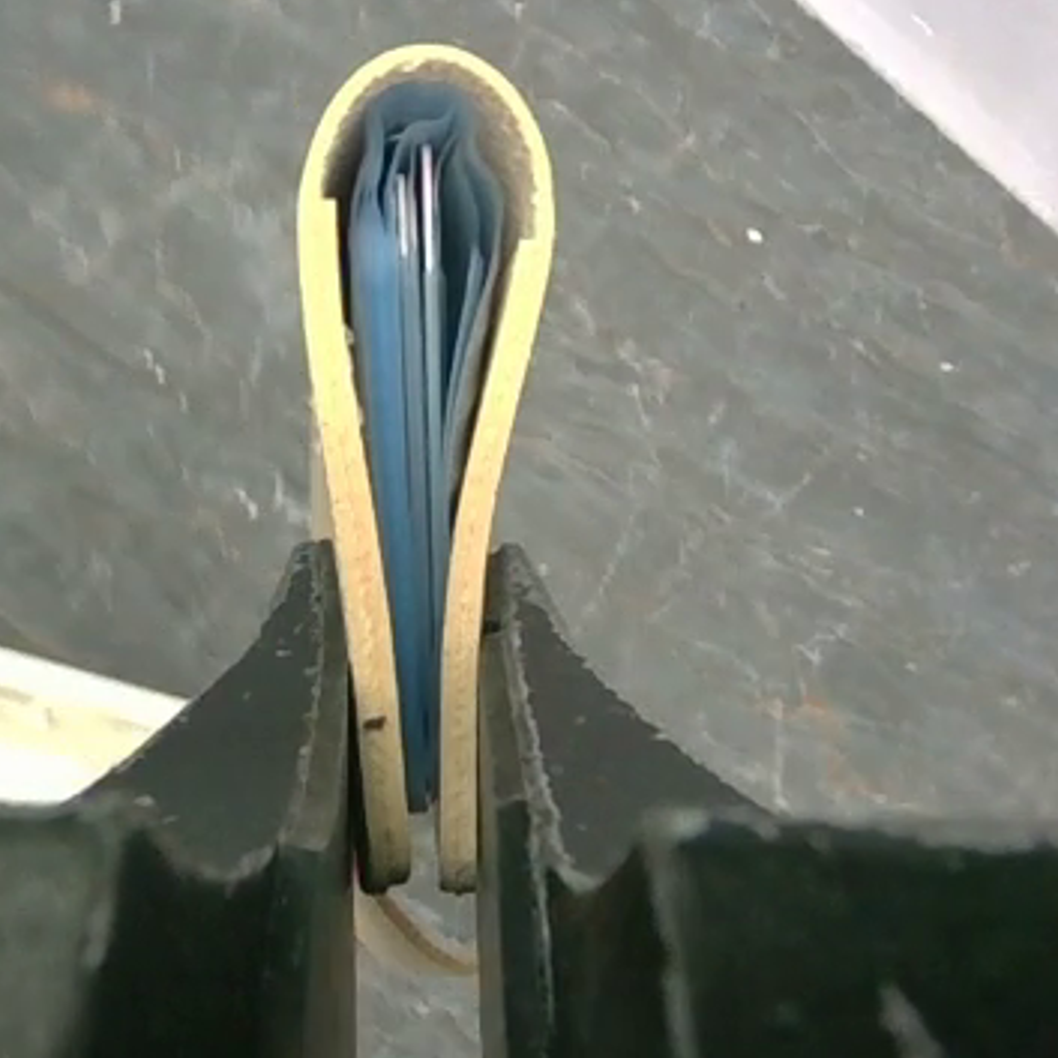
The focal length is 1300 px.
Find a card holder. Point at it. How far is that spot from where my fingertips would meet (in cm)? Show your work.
Where the fingertips would meet: at (423, 569), depth ≈ 15.0 cm
Card holder: at (421, 211), depth ≈ 11.4 cm
Ahead = object depth − fingertip depth = 11.4 − 15.0 = -3.6 cm
Right of the fingertips ≈ 0.0 cm
Down from the fingertips ≈ -3.5 cm
Total distance = √(ahead² + right² + down²) = √((-3.6)² + 0.0² + (-3.5)²) = 5.0 cm
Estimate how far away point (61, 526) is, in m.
0.408
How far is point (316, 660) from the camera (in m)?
0.106
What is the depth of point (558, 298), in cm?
51.4
